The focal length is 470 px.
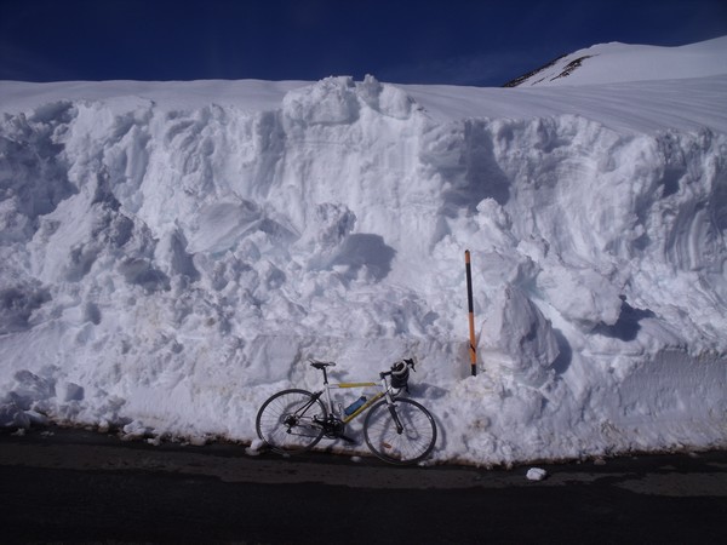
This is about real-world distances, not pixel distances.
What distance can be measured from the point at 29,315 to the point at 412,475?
555 centimetres

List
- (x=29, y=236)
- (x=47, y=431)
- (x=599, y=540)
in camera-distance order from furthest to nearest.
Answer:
(x=29, y=236) > (x=47, y=431) > (x=599, y=540)

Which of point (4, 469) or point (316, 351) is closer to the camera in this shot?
point (4, 469)

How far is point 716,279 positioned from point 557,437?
5.05 m

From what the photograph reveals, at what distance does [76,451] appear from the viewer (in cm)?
488

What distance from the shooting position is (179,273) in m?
6.78

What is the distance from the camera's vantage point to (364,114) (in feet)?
26.8

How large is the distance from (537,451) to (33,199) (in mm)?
8200

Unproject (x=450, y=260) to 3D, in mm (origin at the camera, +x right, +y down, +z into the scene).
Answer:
(1343, -178, 7301)

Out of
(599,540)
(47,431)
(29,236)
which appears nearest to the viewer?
(599,540)

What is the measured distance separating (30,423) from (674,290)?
30.4 ft

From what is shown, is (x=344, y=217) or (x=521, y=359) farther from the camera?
(x=344, y=217)

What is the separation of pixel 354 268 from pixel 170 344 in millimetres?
2842

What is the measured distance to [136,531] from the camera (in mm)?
3789

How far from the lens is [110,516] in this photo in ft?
12.9

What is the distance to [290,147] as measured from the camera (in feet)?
27.0

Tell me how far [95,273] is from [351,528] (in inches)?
203

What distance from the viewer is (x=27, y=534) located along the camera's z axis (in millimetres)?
3672

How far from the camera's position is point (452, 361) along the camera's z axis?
598 cm

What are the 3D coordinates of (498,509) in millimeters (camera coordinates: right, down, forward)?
(1245, 2182, 4340)

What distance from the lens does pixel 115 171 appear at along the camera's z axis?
26.0ft

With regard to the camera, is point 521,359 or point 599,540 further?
point 521,359

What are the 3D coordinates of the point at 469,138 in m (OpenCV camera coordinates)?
(1.78, -2.25, 7.93)
